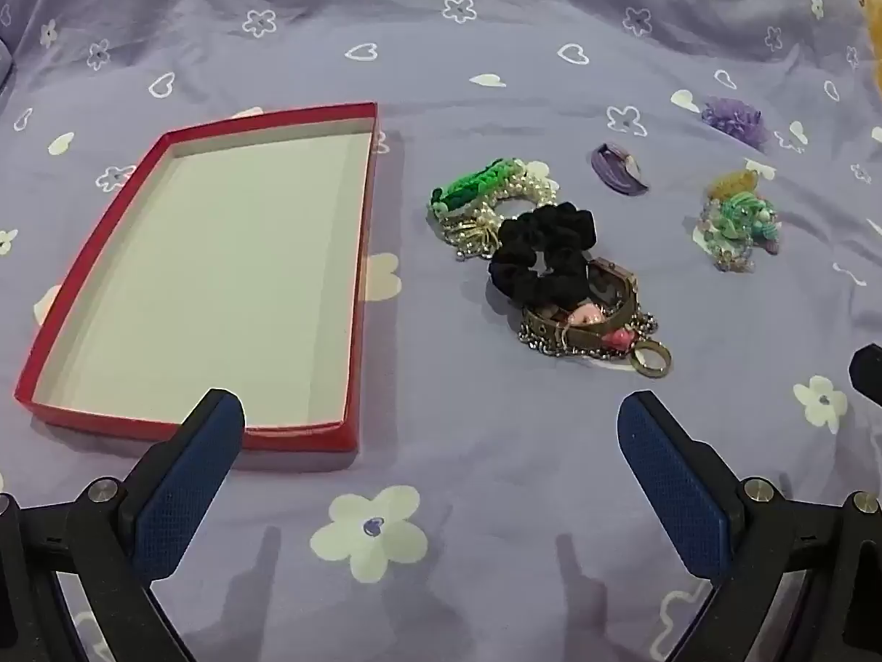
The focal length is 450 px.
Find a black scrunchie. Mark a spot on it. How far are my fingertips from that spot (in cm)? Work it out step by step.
Where the fingertips would meet: pixel (430, 383), depth ~ 13.1 cm
Black scrunchie: pixel (562, 233), depth ~ 25.2 cm
Ahead = object depth - fingertip depth = 25.2 - 13.1 = 12.1 cm
Right of the fingertips ~ 7.6 cm
Down from the fingertips ~ -5.4 cm
Distance = sqrt(ahead**2 + right**2 + down**2) = sqrt(12.1**2 + 7.6**2 + (-5.4)**2) = 15.3 cm
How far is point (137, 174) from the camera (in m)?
0.32
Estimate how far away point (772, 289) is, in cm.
24.8
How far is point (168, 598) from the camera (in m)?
0.11
